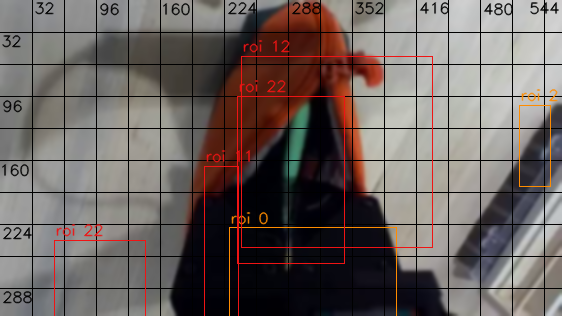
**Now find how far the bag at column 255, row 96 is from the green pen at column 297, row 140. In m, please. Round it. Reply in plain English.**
It's about 0.04 m.

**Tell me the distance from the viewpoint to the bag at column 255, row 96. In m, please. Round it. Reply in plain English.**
0.19 m or so.

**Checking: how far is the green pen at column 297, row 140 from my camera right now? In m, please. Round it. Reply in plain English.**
Close to 0.18 m.

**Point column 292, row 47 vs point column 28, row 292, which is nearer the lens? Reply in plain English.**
Point column 292, row 47 sits closer.

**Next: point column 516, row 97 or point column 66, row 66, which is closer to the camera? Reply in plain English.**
Point column 66, row 66.

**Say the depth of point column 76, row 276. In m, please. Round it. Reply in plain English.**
That's 0.27 m.

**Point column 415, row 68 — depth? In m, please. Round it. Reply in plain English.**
0.27 m or so.

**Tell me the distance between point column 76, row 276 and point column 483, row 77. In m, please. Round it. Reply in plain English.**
Somewhere around 0.39 m.

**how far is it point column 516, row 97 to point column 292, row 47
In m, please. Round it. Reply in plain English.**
Approximately 0.24 m.

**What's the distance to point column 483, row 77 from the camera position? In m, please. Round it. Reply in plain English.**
About 0.29 m.

